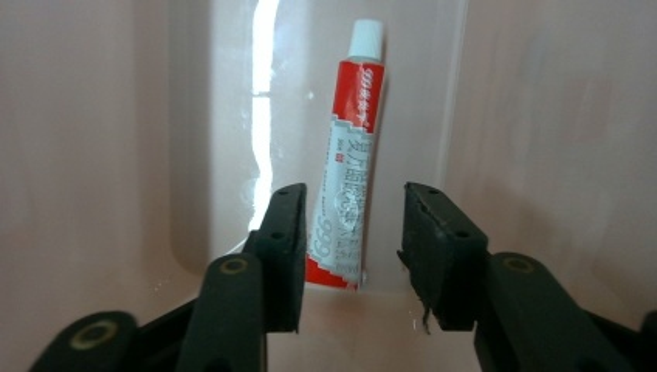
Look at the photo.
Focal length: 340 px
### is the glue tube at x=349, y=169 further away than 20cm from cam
Nope

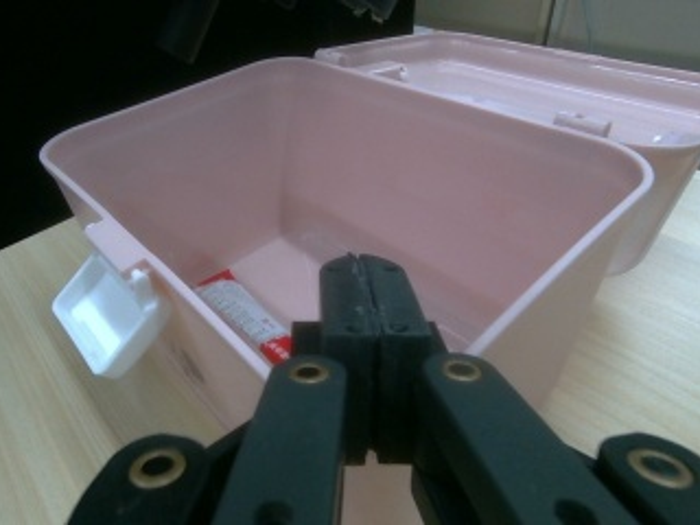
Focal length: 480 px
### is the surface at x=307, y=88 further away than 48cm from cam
Nope

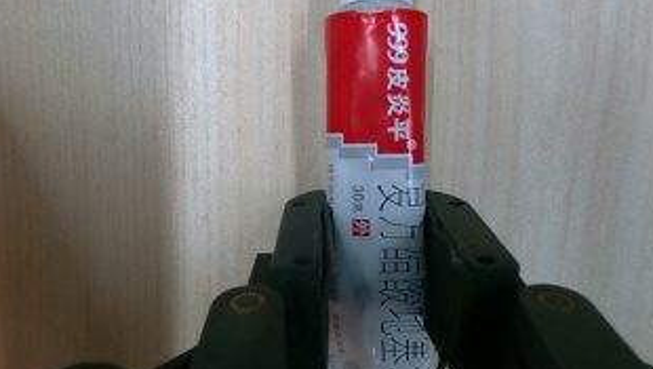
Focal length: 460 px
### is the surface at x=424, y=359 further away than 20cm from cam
Nope

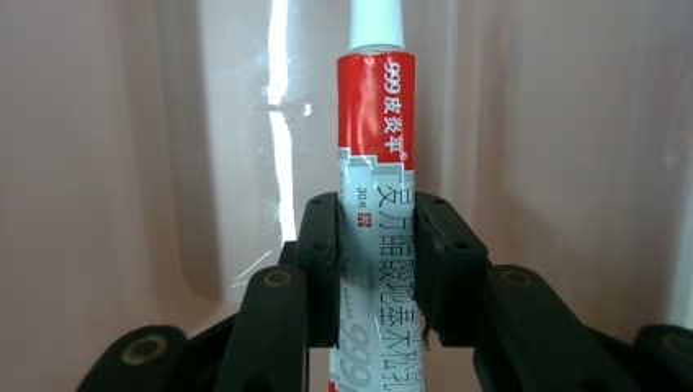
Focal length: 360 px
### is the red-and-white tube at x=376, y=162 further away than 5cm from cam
Yep

